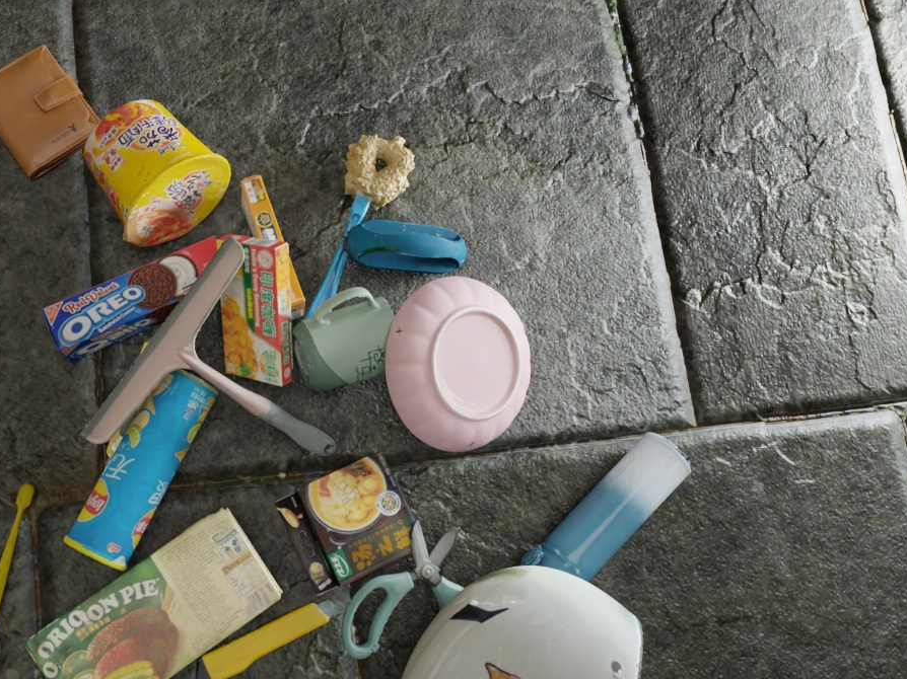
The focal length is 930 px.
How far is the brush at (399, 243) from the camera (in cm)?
104.0
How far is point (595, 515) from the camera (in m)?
0.97
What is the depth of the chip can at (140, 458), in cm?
98.3
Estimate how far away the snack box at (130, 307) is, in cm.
103.1
